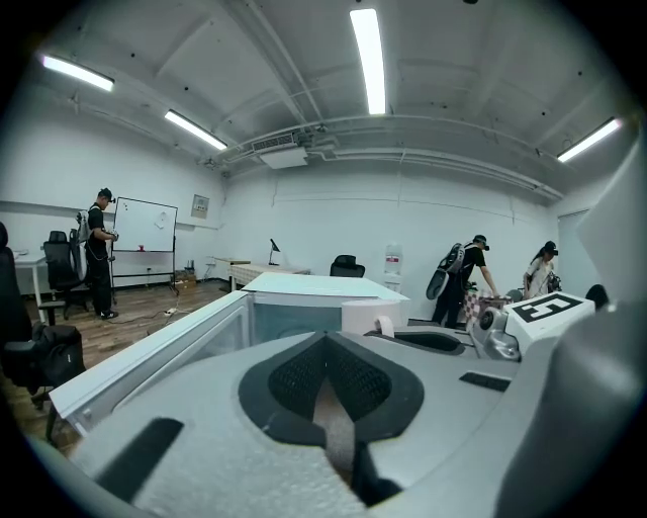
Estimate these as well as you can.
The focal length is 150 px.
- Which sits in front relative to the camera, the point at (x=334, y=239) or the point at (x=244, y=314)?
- The point at (x=244, y=314).
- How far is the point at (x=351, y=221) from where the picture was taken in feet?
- ~9.0 ft.
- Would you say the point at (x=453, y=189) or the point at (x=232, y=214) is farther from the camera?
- The point at (x=232, y=214).
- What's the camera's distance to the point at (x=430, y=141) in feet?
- ~6.7 ft.
